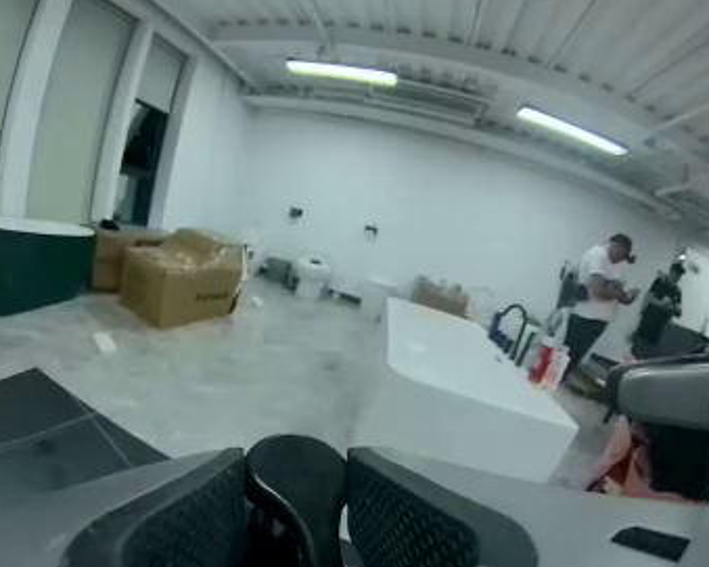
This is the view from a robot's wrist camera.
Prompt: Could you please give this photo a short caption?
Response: White room with cardboard boxes and toilets

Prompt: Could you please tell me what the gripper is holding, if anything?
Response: Nothing, it appears empty

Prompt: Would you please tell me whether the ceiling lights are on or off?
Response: The ceiling lights are on.

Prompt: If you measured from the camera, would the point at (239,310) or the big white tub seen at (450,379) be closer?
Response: The big white tub seen at (450,379).

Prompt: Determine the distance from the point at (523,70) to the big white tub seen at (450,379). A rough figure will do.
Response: About 2.9 metres.

